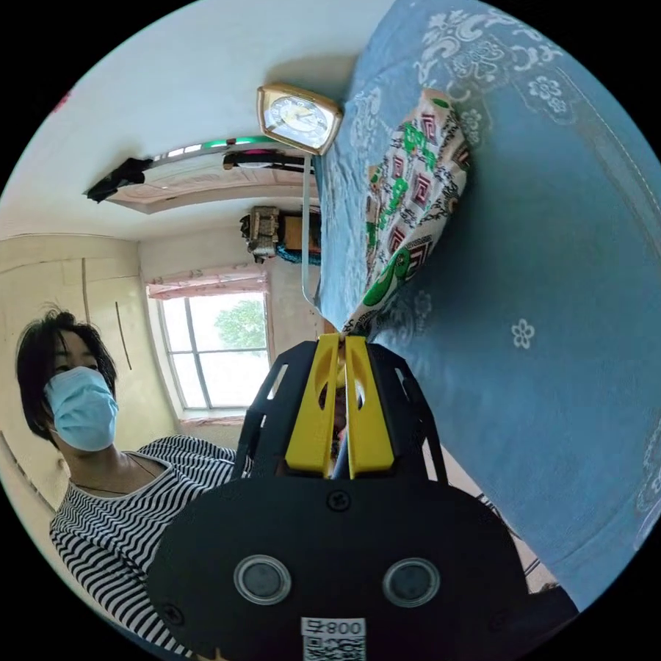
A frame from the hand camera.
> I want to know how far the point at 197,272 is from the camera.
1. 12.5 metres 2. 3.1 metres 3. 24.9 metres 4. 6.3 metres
2
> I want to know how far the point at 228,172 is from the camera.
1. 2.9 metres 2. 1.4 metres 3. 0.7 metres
2
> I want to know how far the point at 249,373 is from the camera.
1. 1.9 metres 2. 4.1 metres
2
